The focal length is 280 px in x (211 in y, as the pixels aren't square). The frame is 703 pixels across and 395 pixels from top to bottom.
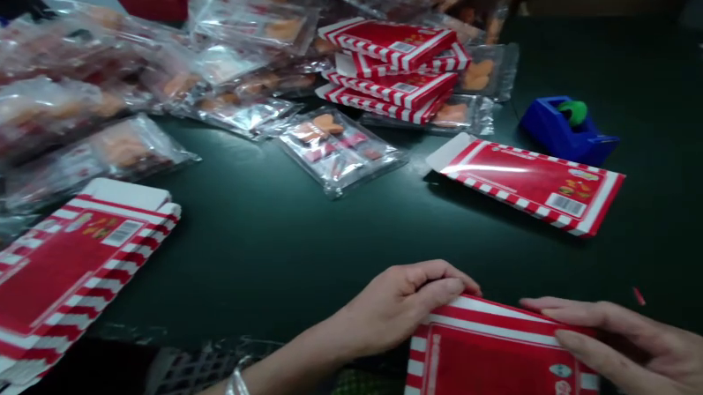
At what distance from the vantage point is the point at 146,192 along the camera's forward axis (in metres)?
0.416

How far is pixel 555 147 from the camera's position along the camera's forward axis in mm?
389

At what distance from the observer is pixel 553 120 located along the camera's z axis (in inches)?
15.11

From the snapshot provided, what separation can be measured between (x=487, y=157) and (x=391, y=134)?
17.1 cm

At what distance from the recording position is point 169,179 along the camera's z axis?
20.17 inches

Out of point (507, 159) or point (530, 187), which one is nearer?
point (530, 187)

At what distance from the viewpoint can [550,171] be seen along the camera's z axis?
348mm

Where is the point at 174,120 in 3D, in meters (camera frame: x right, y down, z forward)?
(-0.335, -0.198, 0.560)

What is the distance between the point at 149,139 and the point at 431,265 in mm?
498

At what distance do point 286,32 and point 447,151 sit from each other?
43.6 cm

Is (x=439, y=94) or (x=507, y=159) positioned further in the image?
(x=439, y=94)

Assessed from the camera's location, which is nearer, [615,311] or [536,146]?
[615,311]

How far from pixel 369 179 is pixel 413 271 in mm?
219

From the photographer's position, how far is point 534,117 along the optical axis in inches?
16.41

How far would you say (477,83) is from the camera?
1.680 feet

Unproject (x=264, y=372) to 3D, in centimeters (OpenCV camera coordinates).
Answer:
(-5.8, 15.9, 20.7)

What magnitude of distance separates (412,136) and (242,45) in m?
0.440

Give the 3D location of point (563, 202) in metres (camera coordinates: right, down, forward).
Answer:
(0.263, 0.009, 0.319)

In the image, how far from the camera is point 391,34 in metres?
0.471

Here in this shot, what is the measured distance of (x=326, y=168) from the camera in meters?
0.439

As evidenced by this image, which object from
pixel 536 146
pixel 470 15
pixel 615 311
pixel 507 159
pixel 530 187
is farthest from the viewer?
pixel 470 15

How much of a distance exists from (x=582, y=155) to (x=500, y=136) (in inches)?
5.94

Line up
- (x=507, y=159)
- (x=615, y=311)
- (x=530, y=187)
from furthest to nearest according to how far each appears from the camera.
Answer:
1. (x=507, y=159)
2. (x=530, y=187)
3. (x=615, y=311)
